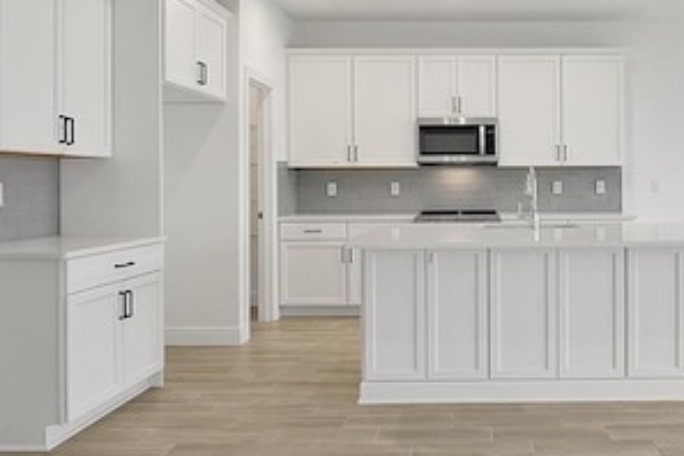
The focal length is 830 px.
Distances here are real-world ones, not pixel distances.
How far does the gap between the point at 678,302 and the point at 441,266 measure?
1350 mm

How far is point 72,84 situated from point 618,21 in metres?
5.34

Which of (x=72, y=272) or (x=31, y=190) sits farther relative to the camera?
(x=31, y=190)

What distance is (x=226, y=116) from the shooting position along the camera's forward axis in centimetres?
648

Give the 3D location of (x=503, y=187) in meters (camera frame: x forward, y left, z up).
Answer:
(8.08, -1.61, 0.40)

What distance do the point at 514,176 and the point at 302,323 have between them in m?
2.50

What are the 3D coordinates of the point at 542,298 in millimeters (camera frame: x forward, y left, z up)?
(4538, -1125, -396)

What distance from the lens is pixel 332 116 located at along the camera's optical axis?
7938 millimetres

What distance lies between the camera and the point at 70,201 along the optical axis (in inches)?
211

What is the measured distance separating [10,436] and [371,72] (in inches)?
186

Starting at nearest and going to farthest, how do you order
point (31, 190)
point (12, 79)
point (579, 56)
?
point (12, 79)
point (31, 190)
point (579, 56)

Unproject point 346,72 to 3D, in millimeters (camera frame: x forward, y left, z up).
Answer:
(7884, -62, 1477)

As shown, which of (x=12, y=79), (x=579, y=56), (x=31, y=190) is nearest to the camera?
(x=12, y=79)

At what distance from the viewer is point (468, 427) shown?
4.15 metres

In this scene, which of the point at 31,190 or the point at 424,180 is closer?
the point at 31,190

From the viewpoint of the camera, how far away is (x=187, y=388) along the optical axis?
5280 mm

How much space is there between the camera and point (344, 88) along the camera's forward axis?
7899 mm

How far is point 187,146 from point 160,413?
7.98 feet

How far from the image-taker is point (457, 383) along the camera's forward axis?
4.63 meters

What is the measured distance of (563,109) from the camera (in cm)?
758

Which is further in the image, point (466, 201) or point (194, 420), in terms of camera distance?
point (466, 201)

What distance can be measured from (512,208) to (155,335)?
159 inches

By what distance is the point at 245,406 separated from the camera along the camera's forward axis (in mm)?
4784
